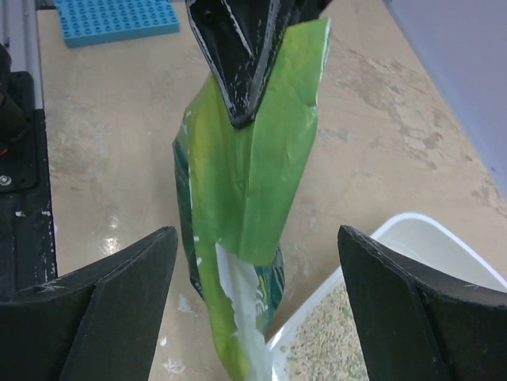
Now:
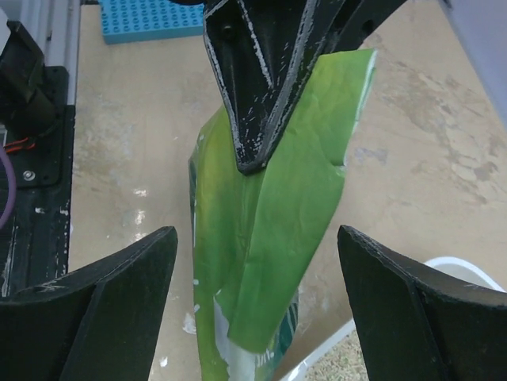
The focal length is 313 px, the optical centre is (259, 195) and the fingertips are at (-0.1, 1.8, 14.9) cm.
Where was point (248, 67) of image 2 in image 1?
[229, 43]
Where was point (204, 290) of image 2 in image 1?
[206, 243]
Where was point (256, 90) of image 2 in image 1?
[238, 60]
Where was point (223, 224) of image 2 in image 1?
[217, 182]
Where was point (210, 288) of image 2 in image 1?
[211, 240]
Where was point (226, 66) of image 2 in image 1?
[210, 44]
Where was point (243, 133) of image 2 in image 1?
[233, 95]
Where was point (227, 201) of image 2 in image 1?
[219, 161]
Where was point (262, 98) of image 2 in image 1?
[245, 66]
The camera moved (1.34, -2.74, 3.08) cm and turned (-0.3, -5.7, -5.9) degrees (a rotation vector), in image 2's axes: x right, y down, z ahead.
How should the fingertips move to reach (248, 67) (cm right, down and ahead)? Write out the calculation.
Same point in image 1: (229, 43)
Lens distortion: small
Without the rotation = (229, 43) rotated by (0.3, 5.7, 5.9) degrees = (276, 41)
Parallax in x = 276 − 248 = 28 px
Pixels from centre = 276 − 259 = 17 px
Depth = (focal length × move right − pixels from centre × move ahead) ÷ parallax = (313 × 1.34 − 17 × 3.08) ÷ 28 = (419.42 − 52.36) ÷ 28 = 367.06 ÷ 28 = 13.1 cm
Right of the camera = (x − centre x) × depth ÷ focal length = (248 − 259) × 13.1 ÷ 313 = -0.5 cm
Down from the camera = (y − centre y) × depth ÷ focal length = (67 − 195) × 13.1 ÷ 313 = -5.4 cm
From the fingertips = (right, down, depth) − fingertips = (-0.5, -5.4, 13.1) − (-0.1, 1.8, 14.9) = (-0.4, -7.2, -1.8) cm
If I closed now, would that point be between the fingertips? no
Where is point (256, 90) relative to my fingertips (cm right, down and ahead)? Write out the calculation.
Same point in image 1: (238, 60)
Lens distortion: small
Without the rotation = (238, 60) rotated by (0.3, 5.7, 5.9) degrees = (283, 58)
Parallax in y = 58 − 90 = -32 px
Pixels from centre = 58 − 195 = -137 px
Depth = (focal length × move down − pixels from centre × move ahead) ÷ parallax = (313 × (-2.74) − (-137) × 3.08) ÷ (-32) = (-857.62 − (-421.96)) ÷ (-32) = -435.66 ÷ (-32) = 13.6 cm
Right of the camera = (x − centre x) × depth ÷ focal length = (256 − 259) × 13.6 ÷ 313 = -0.1 cm
Down from the camera = (y − centre y) × depth ÷ focal length = (90 − 195) × 13.6 ÷ 313 = -4.6 cm
From the fingertips = (right, down, depth) − fingertips = (-0.1, -4.6, 13.6) − (-0.1, 1.8, 14.9) = (0.0, -6.4, -1.3) cm
If I closed now, would that point be between the fingertips? no
